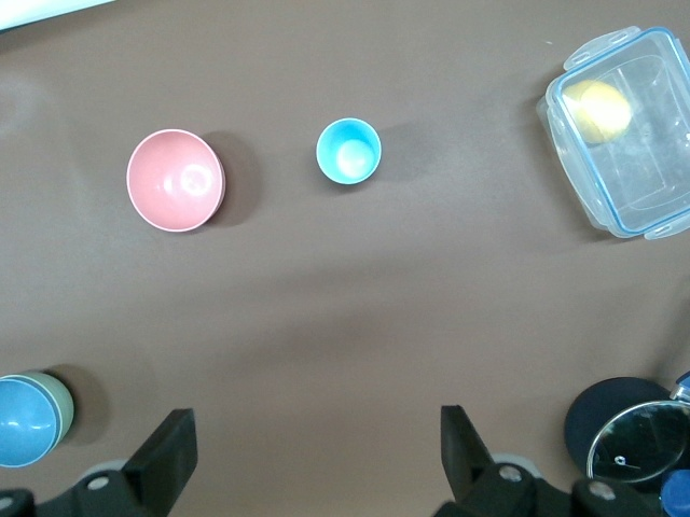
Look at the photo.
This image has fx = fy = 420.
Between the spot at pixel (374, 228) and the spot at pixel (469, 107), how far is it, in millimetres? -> 202
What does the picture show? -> A robot gripper is above a grey-brown surface with colourful bowls, a small blue cup, a clear container holding something yellow, and a dark pot with a glass lid.
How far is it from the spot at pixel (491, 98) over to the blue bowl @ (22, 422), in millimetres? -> 842
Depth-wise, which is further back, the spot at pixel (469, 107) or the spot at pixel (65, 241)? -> spot at pixel (65, 241)
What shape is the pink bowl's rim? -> Round, like a circle
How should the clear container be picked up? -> Grip opposite sides and keep it level
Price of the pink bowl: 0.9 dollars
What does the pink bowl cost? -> The pink bowl costs 0.9 dollars.
